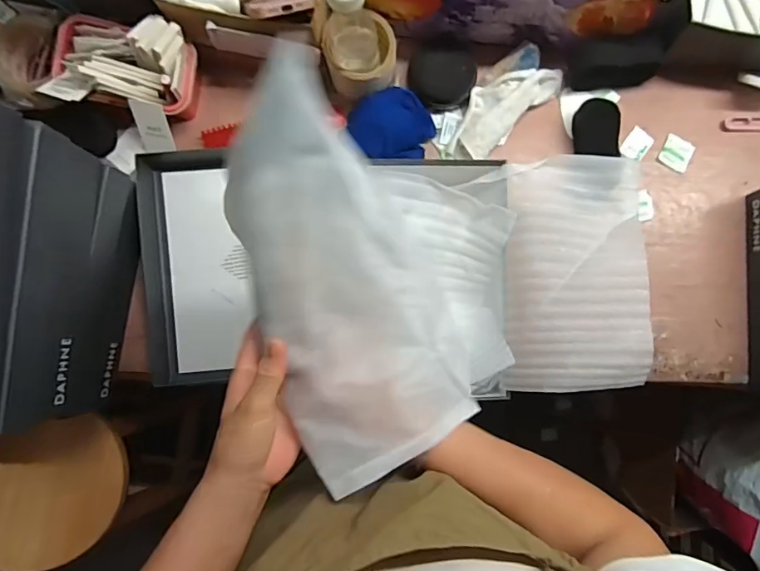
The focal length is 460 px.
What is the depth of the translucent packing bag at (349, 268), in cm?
35.5
